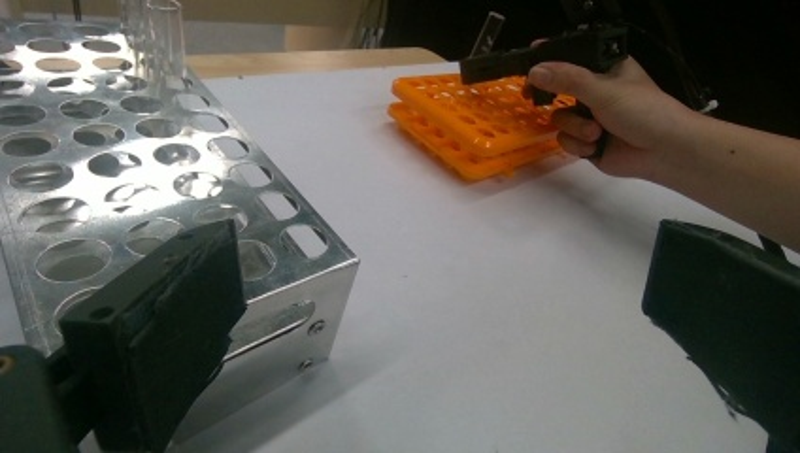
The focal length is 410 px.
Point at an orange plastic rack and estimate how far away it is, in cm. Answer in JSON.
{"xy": [476, 125], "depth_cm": 35.7}
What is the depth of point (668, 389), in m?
0.253
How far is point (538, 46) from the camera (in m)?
0.344
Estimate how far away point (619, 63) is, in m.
0.329
